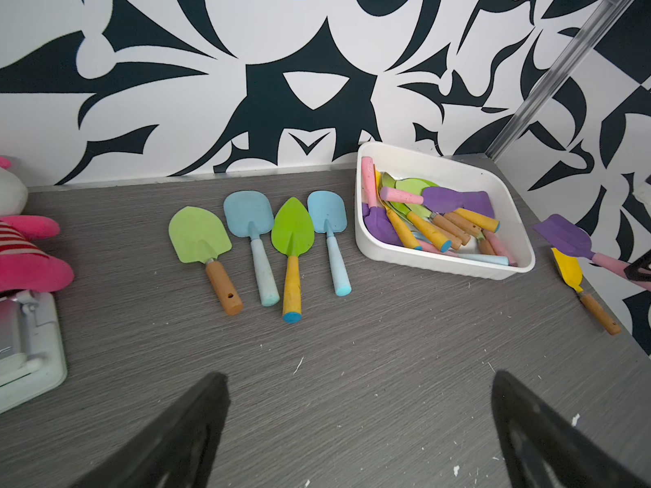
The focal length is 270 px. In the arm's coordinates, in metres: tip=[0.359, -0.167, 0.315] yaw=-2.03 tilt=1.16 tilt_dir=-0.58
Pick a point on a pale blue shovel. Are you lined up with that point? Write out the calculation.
Pale blue shovel: pixel (246, 205)
Going straight down, the gripper lands at: (284, 445)
Offset right in the image ≈ -0.116 m
Offset up in the image ≈ 0.309 m
Image right, in the arm's axes = (cos(yaw), sin(yaw)) = (cos(-2.03), sin(-2.03)) = (-0.443, -0.896)
Image up, in the arm's axes = (-sin(yaw), cos(yaw)) = (0.896, -0.443)
Move = offset right · image right + offset up · image up = -0.116 · (-0.443, -0.896) + 0.309 · (0.896, -0.443) = (0.328, -0.033) m
New position = tip + move = (0.359, -0.167) + (0.328, -0.033) = (0.687, -0.200) m
Distance to move = √(0.328² + (-0.033)²) = 0.330 m
Lined up (within 0.02 m)? 0.330 ≥ 0.02, so no
